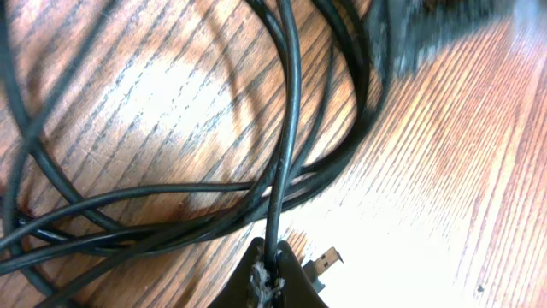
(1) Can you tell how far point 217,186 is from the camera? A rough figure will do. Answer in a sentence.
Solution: It's 12 cm away.
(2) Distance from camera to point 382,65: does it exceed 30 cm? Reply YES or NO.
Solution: NO.
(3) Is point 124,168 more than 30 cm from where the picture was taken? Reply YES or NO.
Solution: NO.
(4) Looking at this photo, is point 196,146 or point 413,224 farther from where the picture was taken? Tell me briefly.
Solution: Farther: point 413,224
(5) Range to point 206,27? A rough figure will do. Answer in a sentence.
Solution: It's 12 cm away.
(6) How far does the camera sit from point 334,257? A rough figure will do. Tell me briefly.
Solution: Roughly 13 cm from the viewpoint.
